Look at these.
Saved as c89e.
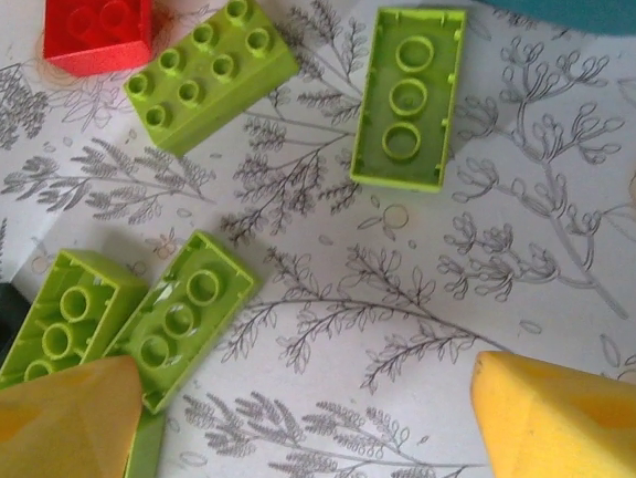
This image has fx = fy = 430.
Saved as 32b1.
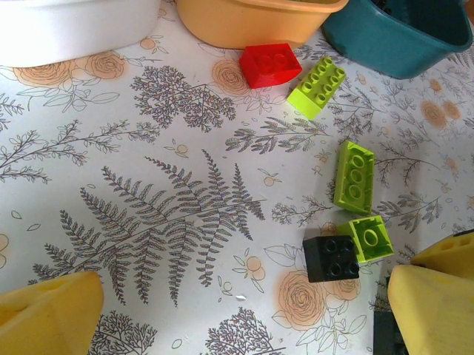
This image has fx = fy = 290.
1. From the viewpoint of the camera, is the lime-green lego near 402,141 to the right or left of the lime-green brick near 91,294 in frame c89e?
right
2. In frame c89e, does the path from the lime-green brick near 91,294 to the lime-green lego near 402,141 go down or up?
up
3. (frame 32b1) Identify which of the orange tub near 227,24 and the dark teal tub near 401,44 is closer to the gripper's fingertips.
orange tub
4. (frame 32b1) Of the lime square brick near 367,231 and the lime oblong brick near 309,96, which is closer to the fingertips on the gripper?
lime square brick
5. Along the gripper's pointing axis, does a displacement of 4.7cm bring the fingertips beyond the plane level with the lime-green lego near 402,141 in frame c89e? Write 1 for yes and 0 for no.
0
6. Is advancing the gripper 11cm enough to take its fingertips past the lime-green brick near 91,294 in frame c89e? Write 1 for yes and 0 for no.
1
